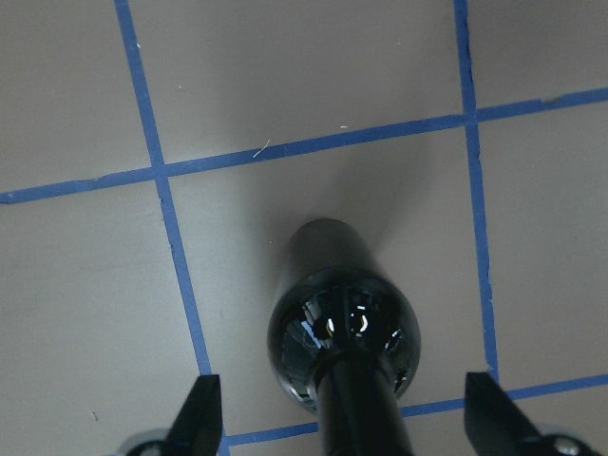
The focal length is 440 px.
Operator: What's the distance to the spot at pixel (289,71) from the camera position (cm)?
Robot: 32.6 cm from the camera.
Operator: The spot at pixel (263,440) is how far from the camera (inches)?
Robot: 15.2 in or so.
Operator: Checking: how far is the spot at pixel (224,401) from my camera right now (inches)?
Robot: 14.9 in.
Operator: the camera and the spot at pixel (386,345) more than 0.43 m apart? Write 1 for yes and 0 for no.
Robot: 0
